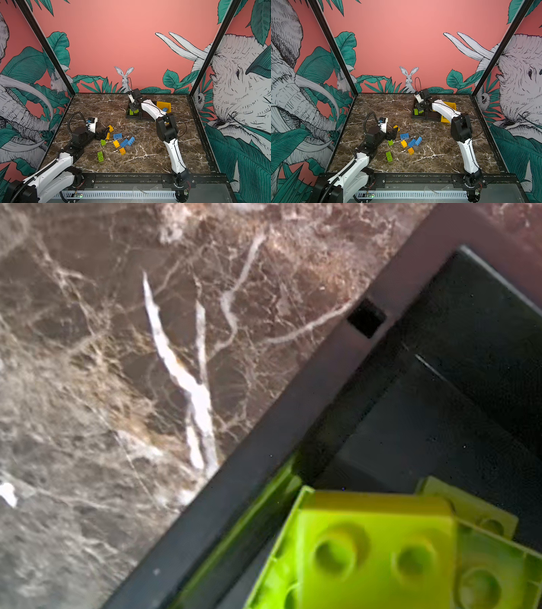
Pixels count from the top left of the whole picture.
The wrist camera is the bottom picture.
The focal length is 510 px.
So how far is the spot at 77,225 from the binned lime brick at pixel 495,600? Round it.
8 in.

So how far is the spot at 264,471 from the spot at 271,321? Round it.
4 in.

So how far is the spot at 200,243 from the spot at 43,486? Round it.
4 in.

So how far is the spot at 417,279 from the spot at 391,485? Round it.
3 in.

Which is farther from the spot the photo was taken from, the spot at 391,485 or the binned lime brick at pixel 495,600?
The spot at 391,485.

